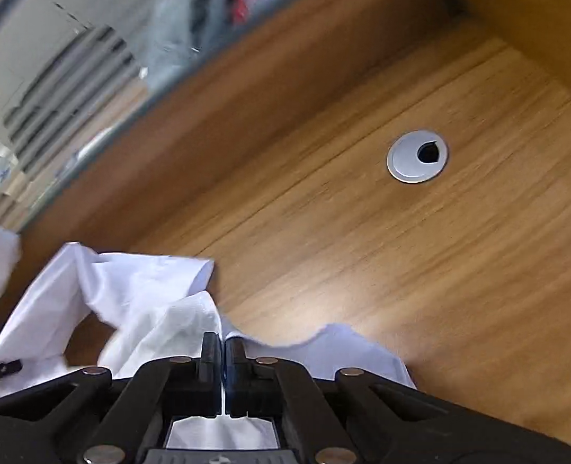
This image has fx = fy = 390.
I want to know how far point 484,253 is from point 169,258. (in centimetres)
My estimate is 30.8 cm.
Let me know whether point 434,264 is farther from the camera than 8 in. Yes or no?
yes
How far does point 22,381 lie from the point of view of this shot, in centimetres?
Roughly 41.1 cm.
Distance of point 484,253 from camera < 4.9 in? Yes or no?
no
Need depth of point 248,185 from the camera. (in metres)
Roughly 0.444 m.
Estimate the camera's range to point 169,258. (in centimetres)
41.0 cm or so.
